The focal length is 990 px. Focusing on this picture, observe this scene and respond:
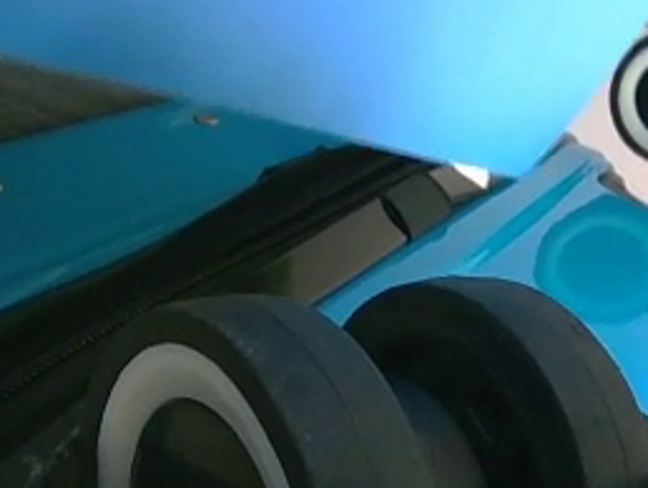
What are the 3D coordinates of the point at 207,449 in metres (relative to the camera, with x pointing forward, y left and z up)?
(0.101, 0.012, -0.021)

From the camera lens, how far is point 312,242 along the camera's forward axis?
13.46 inches

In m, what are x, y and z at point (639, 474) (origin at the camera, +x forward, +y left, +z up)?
(0.105, -0.034, -0.025)

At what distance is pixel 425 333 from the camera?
0.381 ft

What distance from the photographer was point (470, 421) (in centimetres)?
11.0

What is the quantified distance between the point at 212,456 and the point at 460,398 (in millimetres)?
30

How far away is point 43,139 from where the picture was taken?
353 millimetres

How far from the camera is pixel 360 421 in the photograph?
9.2 centimetres

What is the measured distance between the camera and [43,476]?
4.16 inches

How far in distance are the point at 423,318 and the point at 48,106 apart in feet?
0.89

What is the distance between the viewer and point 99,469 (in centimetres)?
11.5

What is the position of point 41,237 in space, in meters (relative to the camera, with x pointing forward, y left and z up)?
(0.293, 0.082, 0.002)

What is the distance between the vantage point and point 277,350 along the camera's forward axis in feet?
0.31

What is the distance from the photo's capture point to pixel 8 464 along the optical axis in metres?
0.11
